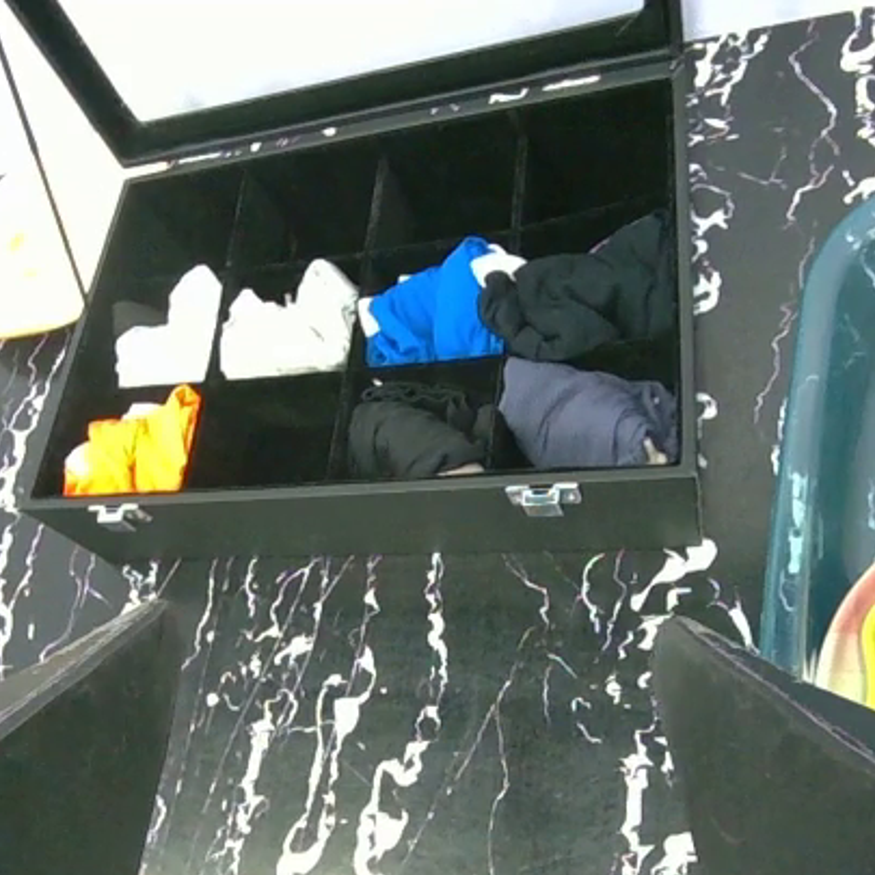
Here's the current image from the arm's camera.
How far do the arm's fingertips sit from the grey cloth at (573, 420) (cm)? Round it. 27 cm
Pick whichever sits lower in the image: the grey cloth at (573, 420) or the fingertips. the fingertips
